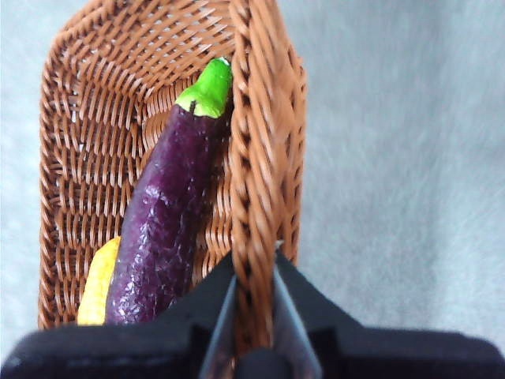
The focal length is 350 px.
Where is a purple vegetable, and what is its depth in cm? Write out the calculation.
Pixel: (153, 268)
Edge pixels: (136, 184), (203, 199)
Apparent size = √((203 - 136)² + (199 - 184)²) = 69 px
Physical size ≈ 3.8 cm
Depth = focal length · physical size / apparent size = 350 · 3.8 / 69 = 19.3 cm
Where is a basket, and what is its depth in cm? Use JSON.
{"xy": [123, 57], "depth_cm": 23.8}
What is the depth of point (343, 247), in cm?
26.0
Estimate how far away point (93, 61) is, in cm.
24.0
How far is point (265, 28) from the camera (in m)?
0.112
